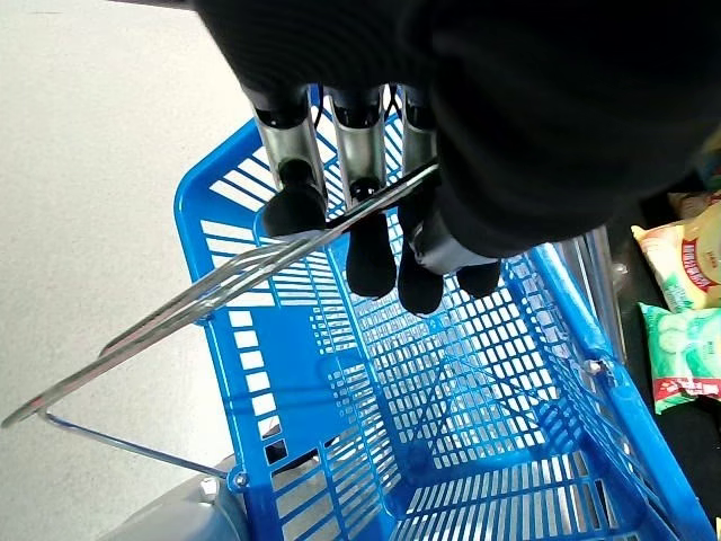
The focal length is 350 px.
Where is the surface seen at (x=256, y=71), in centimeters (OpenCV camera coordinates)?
(-2.4, -4.8, 7.7)

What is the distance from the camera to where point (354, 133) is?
12.4cm

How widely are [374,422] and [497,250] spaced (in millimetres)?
358

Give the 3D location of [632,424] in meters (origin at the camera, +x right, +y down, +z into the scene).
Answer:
(0.130, 0.066, 0.174)

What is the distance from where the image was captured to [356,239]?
0.126m

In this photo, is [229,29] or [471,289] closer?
[229,29]

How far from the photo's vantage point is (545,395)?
1.227 feet

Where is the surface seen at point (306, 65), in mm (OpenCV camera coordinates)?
(-12, -46, 72)

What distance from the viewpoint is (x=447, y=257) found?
10.4cm

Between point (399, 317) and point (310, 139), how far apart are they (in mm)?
324

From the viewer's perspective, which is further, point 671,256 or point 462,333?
point 671,256

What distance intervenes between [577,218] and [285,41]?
64 mm

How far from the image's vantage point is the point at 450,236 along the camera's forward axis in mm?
92

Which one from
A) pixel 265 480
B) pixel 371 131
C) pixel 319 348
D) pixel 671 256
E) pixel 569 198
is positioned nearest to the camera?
pixel 569 198

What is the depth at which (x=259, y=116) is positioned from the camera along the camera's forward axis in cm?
11.2

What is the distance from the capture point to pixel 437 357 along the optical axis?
0.417 m

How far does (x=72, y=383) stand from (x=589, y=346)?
25.5 cm

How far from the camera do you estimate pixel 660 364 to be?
1.676ft

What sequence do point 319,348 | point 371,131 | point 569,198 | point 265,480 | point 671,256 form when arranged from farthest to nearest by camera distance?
1. point 671,256
2. point 319,348
3. point 265,480
4. point 371,131
5. point 569,198

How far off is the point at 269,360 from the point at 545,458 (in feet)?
0.937

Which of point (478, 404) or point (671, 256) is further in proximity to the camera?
point (671, 256)

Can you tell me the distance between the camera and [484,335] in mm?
400

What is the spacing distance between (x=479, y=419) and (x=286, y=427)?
0.730ft
